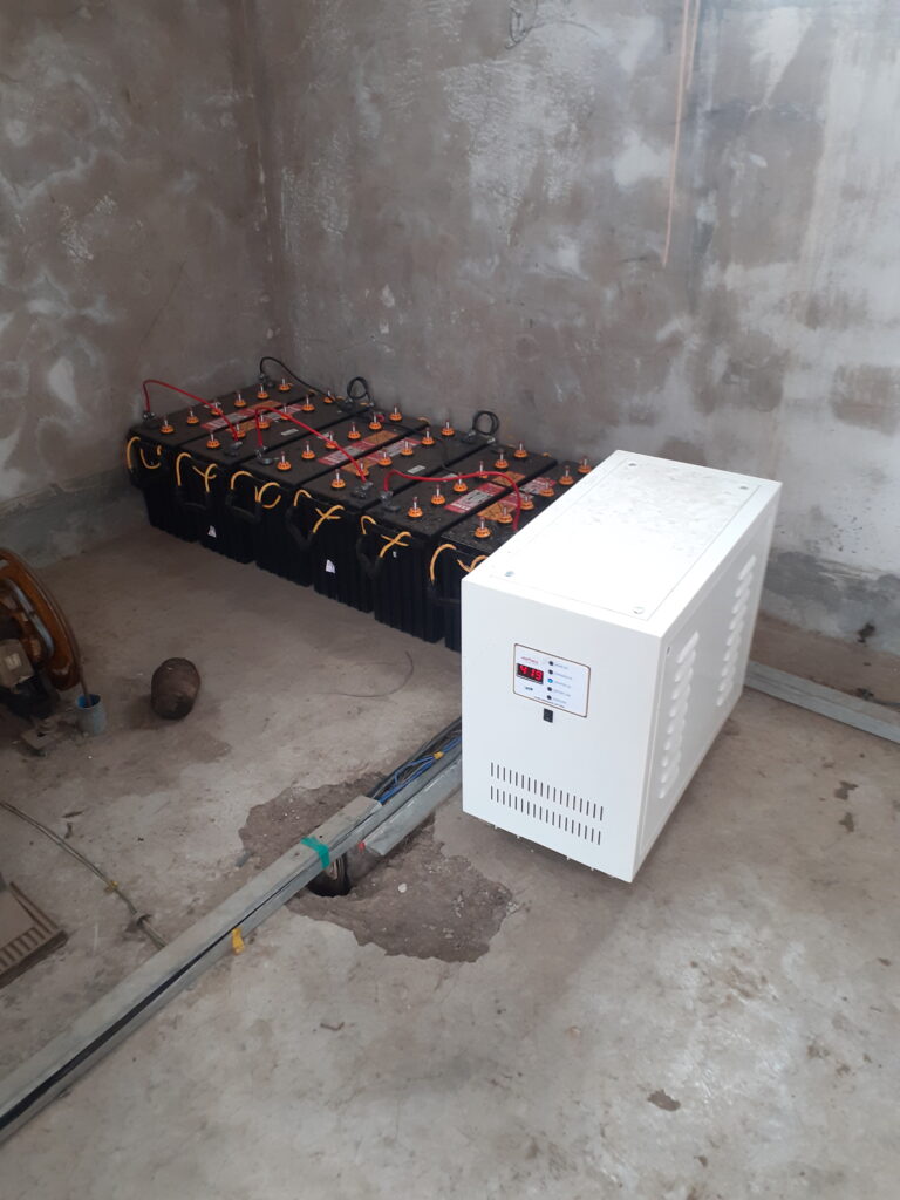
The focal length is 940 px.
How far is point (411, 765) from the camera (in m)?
1.629
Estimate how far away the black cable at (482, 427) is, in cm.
221.8
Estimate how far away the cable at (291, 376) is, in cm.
255.5
